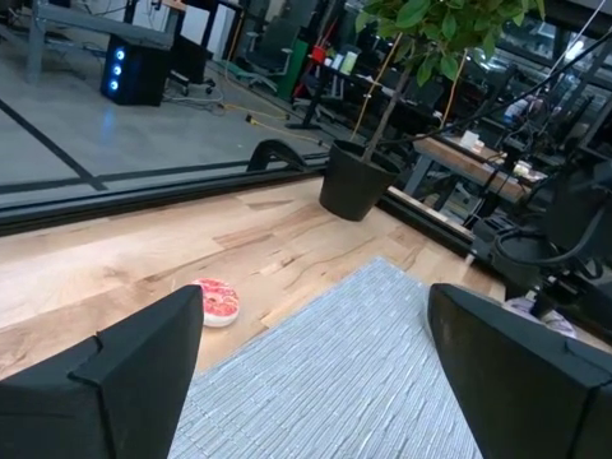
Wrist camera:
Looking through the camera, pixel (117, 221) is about 42.6 centimetres away.
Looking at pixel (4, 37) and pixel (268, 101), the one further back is pixel (268, 101).
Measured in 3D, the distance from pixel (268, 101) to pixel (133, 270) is 454.1 centimetres.
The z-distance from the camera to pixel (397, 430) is 32.5 centimetres.
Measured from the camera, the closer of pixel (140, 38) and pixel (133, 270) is pixel (133, 270).
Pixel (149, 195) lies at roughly 47.8 centimetres from the camera.
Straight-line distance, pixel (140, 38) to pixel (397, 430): 400.6 centimetres.
